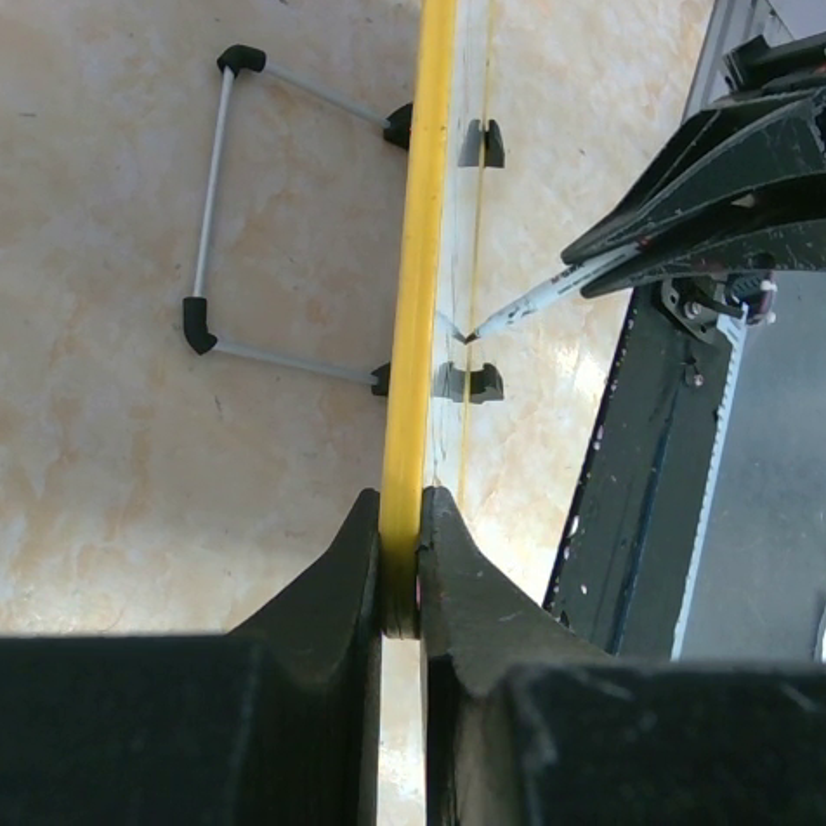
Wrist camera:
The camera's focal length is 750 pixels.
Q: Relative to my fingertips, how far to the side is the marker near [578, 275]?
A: Maybe 7.1cm to the right.
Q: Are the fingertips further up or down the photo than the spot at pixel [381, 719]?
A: In the photo, the fingertips appear further up.
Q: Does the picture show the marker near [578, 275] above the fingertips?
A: Yes.
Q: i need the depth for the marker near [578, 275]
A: Estimated at 30.9cm.
